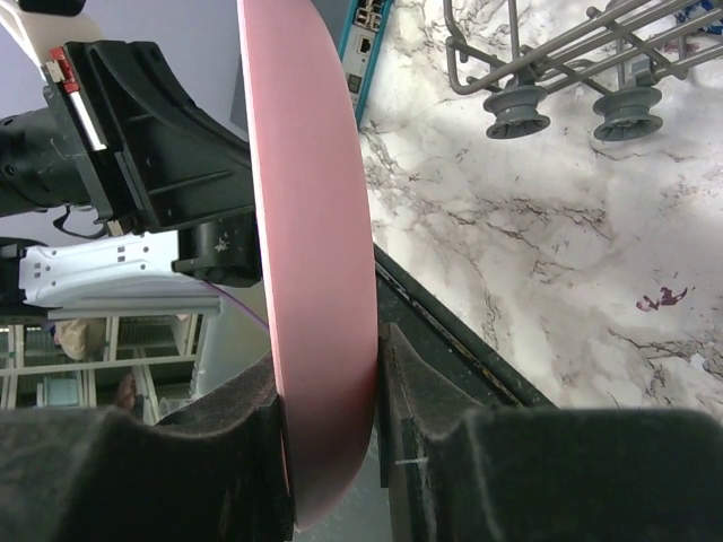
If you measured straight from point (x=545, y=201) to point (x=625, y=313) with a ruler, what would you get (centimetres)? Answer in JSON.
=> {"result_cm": 8.5}
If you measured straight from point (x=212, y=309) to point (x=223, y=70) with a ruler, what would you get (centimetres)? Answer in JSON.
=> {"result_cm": 41.2}
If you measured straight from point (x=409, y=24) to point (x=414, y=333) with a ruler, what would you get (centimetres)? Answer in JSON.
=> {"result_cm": 27.8}
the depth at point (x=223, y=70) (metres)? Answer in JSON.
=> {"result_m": 0.654}
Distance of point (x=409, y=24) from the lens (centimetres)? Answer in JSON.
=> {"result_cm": 39.7}
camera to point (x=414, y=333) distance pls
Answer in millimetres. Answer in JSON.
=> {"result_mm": 392}
